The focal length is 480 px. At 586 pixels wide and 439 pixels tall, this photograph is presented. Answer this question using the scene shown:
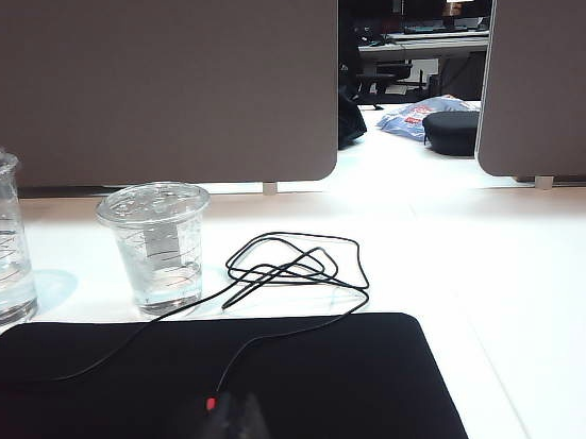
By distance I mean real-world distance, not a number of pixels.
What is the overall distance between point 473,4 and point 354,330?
13.822ft

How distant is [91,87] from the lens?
669 millimetres

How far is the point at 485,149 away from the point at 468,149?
0.18 meters

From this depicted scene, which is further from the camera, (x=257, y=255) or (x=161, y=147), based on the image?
(x=161, y=147)

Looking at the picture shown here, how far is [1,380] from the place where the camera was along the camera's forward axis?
1.189ft

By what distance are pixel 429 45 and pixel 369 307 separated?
11.301 feet

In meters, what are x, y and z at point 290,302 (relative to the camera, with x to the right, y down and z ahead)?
(-0.002, 0.080, 0.462)

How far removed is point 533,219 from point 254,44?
427mm

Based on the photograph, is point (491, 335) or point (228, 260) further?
point (228, 260)

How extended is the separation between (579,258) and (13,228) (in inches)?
22.23

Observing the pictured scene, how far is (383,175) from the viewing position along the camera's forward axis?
82.3 cm

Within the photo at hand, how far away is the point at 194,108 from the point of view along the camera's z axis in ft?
2.23

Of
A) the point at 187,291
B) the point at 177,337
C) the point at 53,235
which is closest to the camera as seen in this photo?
the point at 177,337

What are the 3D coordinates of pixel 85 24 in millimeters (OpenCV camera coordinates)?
(-269, -253, 632)

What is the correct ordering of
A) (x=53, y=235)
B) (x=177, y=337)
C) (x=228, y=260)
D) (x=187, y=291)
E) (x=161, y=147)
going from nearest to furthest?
(x=177, y=337) < (x=187, y=291) < (x=228, y=260) < (x=53, y=235) < (x=161, y=147)

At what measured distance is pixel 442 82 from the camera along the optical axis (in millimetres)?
3756

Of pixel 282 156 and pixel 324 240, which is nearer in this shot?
pixel 324 240

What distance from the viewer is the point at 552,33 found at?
2.133 ft

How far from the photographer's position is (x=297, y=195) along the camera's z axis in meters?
0.74

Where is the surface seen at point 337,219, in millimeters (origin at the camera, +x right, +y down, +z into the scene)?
(60, 0, 653)

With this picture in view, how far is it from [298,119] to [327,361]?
0.40 meters

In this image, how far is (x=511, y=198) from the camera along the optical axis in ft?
2.33

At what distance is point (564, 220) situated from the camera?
62.9 cm
